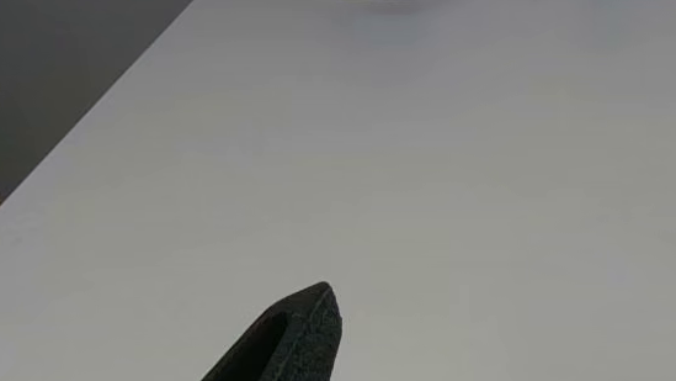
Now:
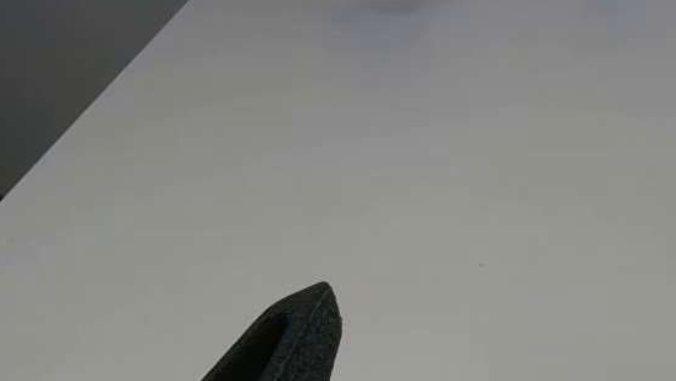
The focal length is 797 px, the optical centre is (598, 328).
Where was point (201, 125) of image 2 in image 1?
[202, 125]
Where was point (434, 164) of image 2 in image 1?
[434, 164]
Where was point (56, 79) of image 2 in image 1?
[57, 81]
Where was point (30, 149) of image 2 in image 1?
[31, 152]
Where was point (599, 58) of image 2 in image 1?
[598, 59]
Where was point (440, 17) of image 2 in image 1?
[440, 19]
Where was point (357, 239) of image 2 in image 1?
[358, 239]
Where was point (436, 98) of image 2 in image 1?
[436, 99]
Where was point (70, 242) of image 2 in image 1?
[72, 242]
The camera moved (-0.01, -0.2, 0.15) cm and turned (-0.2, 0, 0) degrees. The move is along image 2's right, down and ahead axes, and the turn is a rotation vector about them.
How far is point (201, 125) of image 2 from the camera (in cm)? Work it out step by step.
Match in image 1: (202, 125)
Lens distortion: small
Corrected for the turn = (202, 125) rotated by (0.2, 0, 0) degrees = (202, 122)
Disparity in y = 122 - 125 = -3 px, too small to triangulate
Depth by eye ≈ 43.1 cm
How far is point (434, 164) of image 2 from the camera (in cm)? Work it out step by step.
Match in image 1: (434, 164)
Lens distortion: small
Corrected for the turn = (434, 164) rotated by (0.2, 0, 0) degrees = (434, 161)
Disparity in y = 161 - 164 = -3 px, too small to triangulate
Depth by eye ≈ 40.2 cm
